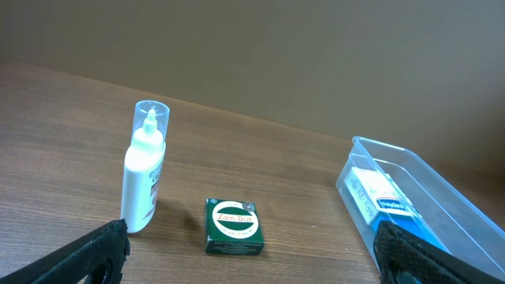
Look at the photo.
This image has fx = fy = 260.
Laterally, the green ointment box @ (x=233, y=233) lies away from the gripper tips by 2.1 cm to the left.
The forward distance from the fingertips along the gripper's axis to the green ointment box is 13.9 cm.
